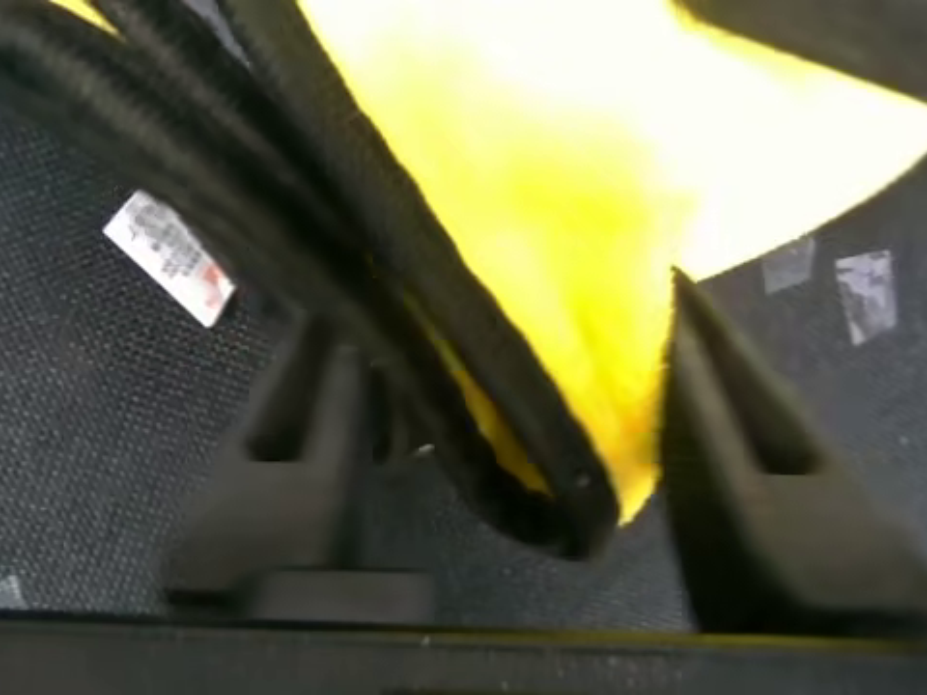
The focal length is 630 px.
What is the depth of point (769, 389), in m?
0.086
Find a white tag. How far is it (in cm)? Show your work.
Pixel: (168, 251)
Opposite edges: (120, 206), (226, 304)
Size in pixels = √((226 − 120)² + (304 − 206)²) = 144 px
True size ≈ 2.4 cm
Depth = focal length × true size / size in pixels = 630 × 2.4 / 144 = 10.5 cm
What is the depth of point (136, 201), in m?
0.107
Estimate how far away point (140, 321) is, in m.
0.113
